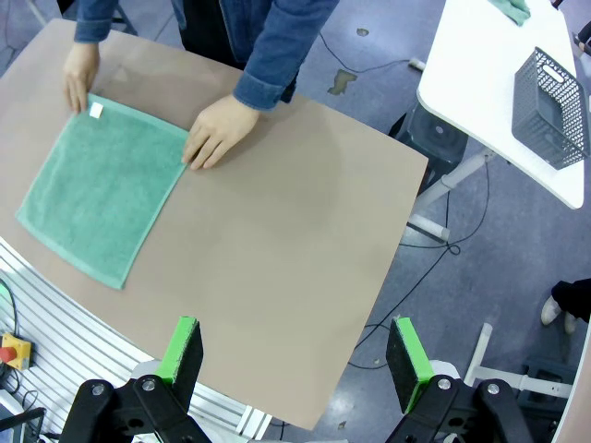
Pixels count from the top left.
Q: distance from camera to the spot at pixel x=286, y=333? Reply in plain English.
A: The range from the camera to the spot at pixel x=286, y=333 is 567 millimetres.
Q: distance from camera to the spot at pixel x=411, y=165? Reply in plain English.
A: The range from the camera to the spot at pixel x=411, y=165 is 671 millimetres.
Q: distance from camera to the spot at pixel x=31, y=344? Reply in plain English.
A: The range from the camera to the spot at pixel x=31, y=344 is 623 millimetres.
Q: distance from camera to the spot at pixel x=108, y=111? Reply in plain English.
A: The range from the camera to the spot at pixel x=108, y=111 is 638 millimetres.
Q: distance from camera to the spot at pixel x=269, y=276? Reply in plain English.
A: The range from the camera to the spot at pixel x=269, y=276 is 588 millimetres.
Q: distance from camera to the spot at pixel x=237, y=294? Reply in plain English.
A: The range from the camera to the spot at pixel x=237, y=294 is 575 millimetres.
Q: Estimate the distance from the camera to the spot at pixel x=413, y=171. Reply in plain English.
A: Relative to the camera, the spot at pixel x=413, y=171 sits at a depth of 667 millimetres.
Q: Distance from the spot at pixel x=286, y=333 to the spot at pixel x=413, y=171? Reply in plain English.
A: Measured point to point, the spot at pixel x=413, y=171 and the spot at pixel x=286, y=333 are 414 millimetres apart.
